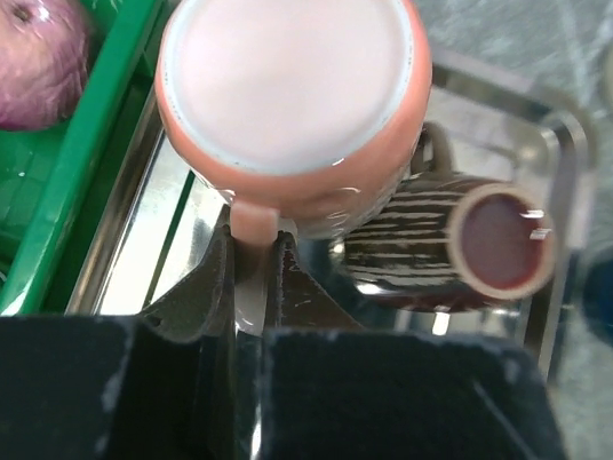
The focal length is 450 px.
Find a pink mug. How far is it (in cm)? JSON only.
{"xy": [293, 82], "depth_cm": 11.0}
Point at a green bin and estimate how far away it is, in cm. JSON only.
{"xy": [18, 208], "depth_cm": 21.7}
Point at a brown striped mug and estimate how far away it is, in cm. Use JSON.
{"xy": [458, 242], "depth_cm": 15.6}
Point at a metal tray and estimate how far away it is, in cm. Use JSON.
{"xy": [516, 128], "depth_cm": 26.2}
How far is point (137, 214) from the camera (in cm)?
22.5
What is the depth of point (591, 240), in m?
0.260
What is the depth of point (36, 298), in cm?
16.0
